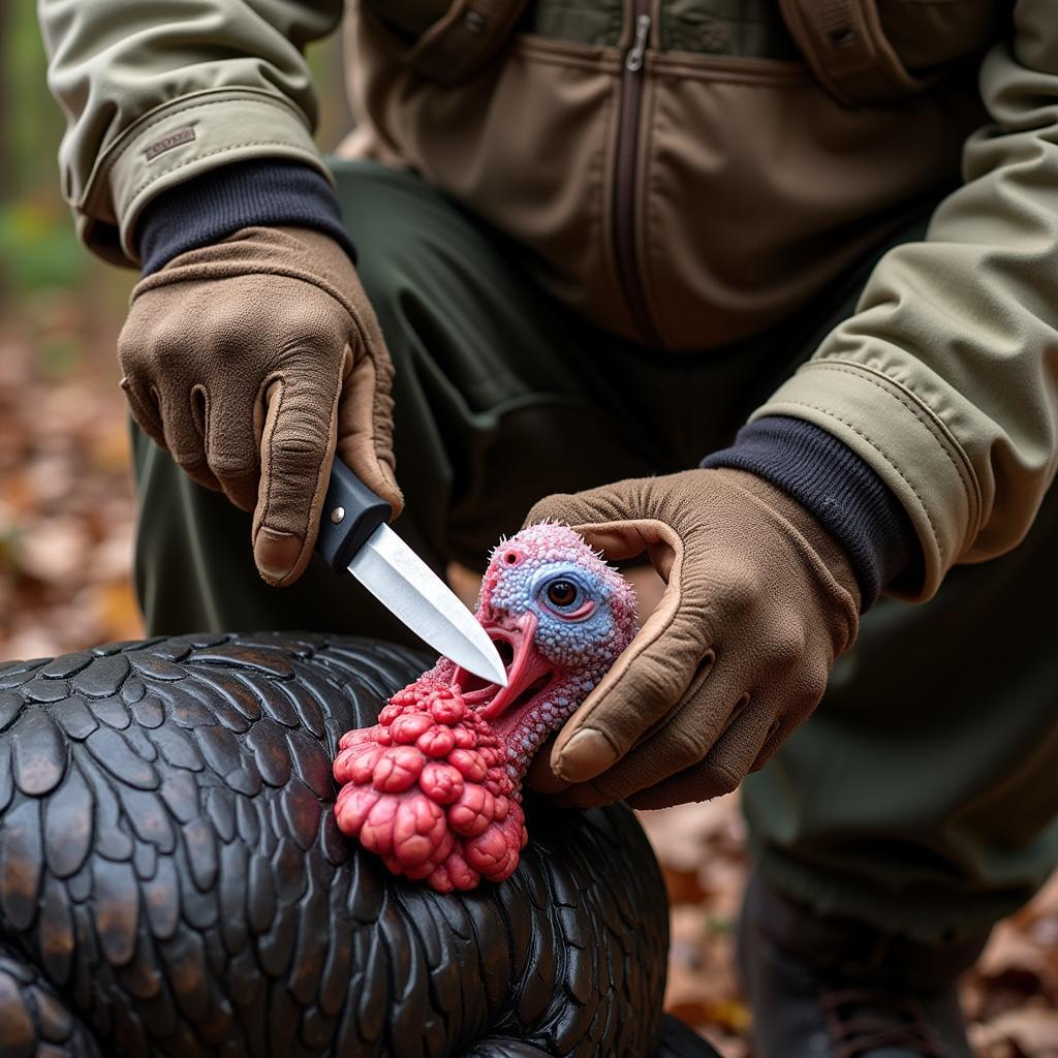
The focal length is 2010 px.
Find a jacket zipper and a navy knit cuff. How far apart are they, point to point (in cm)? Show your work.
Jacket zipper: pixel (629, 175), depth ≈ 116.3 cm
Navy knit cuff: pixel (238, 209), depth ≈ 104.4 cm
Difference in the image plane ≈ 21.3 cm
Depth difference = 116.3 - 104.4 = 11.9 cm
Straight-line distance = √(difference in the image plane² + depth difference²) = √(21.3² + 11.9²) = 24.4 cm
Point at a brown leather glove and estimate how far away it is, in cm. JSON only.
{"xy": [265, 380], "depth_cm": 97.7}
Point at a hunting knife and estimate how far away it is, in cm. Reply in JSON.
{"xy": [399, 574], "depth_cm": 94.2}
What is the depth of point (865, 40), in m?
1.121
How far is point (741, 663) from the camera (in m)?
0.928
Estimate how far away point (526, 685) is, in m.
0.919
